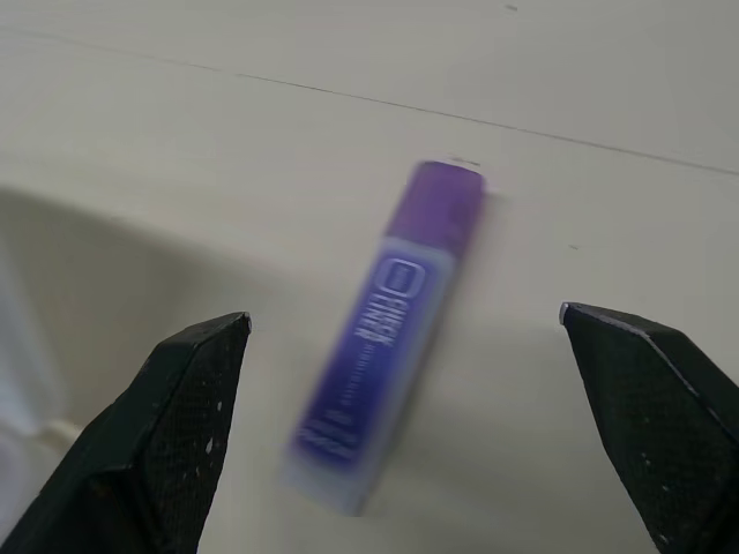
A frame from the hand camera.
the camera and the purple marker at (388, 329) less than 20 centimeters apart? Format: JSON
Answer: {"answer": true}
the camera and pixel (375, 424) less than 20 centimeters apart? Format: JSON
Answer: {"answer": true}
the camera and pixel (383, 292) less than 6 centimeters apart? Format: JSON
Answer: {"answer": false}
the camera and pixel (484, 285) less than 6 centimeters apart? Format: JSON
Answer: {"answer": false}
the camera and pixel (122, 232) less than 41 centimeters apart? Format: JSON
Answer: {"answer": true}
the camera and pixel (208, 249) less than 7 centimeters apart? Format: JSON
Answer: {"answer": false}
